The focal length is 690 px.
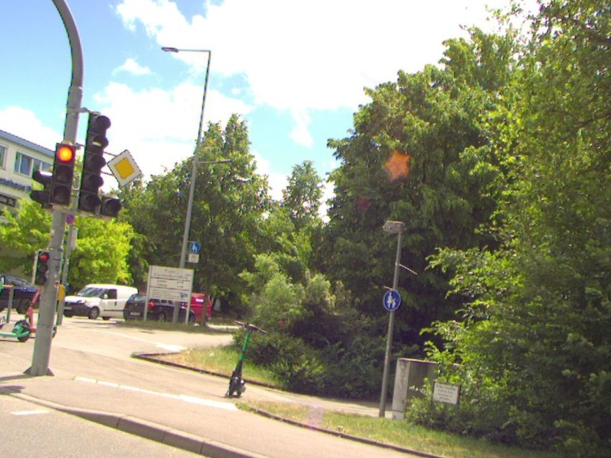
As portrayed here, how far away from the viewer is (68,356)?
12626mm

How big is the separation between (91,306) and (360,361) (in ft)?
55.7

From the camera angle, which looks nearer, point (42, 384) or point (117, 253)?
point (42, 384)

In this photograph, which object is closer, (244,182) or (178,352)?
(178,352)

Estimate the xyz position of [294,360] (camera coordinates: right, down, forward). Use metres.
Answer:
(-0.30, 3.55, 18.96)

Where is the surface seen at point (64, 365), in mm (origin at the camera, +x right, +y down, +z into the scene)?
(-3912, 2145, 11112)

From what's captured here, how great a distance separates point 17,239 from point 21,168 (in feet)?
19.7

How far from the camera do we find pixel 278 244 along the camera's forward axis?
2773 centimetres

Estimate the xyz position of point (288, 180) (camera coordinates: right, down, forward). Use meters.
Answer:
(-0.84, -2.39, 35.91)

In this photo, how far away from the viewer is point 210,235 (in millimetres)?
28189

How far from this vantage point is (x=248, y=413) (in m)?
9.20

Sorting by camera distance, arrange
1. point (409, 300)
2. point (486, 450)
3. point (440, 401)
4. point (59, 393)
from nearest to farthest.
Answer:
point (59, 393) → point (486, 450) → point (440, 401) → point (409, 300)

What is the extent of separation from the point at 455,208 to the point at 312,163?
15.8m

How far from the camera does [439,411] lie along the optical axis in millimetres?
12068

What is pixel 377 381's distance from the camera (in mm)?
20502

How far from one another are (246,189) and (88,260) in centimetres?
1985

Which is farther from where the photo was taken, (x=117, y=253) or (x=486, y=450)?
(x=117, y=253)

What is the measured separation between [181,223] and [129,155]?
1674 cm

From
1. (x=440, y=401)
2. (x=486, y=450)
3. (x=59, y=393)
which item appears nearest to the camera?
(x=59, y=393)

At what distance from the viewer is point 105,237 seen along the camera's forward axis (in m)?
45.6

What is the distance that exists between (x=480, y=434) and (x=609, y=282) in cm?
434

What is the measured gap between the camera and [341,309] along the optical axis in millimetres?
24126

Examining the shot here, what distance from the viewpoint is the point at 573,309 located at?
25.1 ft
